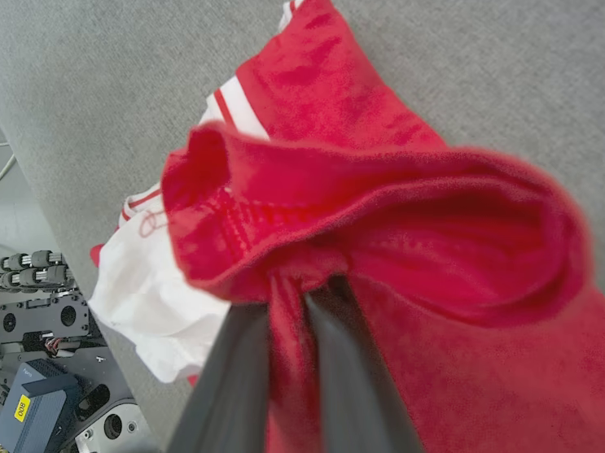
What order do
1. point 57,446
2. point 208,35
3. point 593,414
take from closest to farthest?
point 593,414
point 208,35
point 57,446

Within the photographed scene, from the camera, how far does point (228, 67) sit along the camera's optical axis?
211 millimetres

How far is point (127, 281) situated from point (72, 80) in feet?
0.518

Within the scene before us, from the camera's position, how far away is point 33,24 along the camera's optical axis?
280 mm

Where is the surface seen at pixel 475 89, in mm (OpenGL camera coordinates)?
(73, 58, -168)

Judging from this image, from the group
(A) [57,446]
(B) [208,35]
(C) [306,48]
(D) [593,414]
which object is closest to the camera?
(D) [593,414]

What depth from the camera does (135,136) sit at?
0.230 metres

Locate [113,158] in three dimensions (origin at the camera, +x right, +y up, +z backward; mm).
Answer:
(-115, 42, -236)

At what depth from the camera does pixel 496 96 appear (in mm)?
165

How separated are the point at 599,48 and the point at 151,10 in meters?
0.236

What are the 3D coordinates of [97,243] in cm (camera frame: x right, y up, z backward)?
(-12.4, -1.0, -23.5)

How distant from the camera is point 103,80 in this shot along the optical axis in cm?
24.5

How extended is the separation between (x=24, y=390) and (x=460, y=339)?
21.17 inches

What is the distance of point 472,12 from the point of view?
174mm

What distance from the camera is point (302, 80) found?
0.170 m

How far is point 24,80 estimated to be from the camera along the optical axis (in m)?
0.280

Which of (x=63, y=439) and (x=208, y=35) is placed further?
(x=63, y=439)

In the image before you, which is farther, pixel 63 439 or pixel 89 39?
pixel 63 439

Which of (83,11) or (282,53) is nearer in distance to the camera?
(282,53)

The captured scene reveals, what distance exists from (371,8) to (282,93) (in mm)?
67

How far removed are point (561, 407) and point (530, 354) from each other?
0.020 metres

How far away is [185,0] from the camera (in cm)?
22.9

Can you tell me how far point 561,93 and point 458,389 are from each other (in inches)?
4.85
